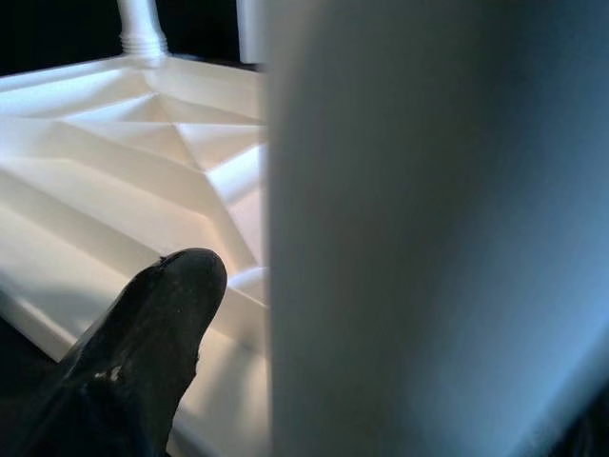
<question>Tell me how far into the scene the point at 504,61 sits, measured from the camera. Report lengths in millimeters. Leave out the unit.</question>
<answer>94</answer>
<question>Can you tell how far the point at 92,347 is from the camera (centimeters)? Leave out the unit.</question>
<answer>6.3</answer>
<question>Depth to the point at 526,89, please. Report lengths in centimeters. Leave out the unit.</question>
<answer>9.3</answer>
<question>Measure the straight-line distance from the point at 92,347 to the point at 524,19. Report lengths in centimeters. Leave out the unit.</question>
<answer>11.7</answer>
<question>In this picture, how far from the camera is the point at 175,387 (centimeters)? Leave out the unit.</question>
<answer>7.4</answer>
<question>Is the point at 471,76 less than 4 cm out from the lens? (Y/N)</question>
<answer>N</answer>
